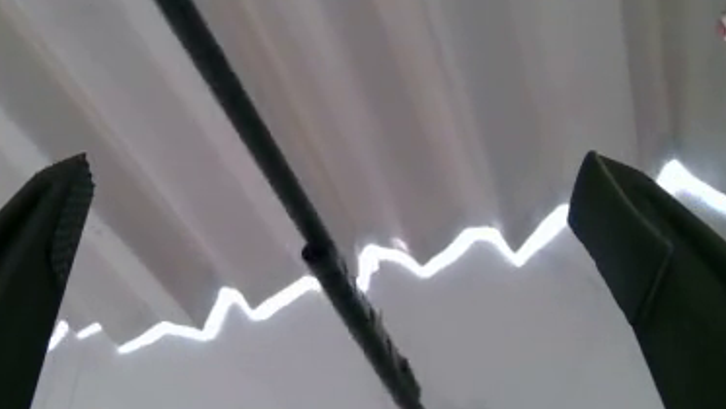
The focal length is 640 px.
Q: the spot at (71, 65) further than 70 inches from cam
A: No
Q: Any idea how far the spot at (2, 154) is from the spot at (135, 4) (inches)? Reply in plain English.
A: Around 14.9 inches.
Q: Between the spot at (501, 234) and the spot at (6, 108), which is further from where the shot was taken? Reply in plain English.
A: The spot at (501, 234), by depth.
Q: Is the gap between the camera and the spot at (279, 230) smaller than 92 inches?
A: Yes
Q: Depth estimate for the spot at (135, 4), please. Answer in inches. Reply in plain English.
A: About 32.1 inches.
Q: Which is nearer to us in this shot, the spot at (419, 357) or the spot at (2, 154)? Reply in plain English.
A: The spot at (2, 154).
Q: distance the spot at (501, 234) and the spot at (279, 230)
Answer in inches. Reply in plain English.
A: Close to 16.6 inches.
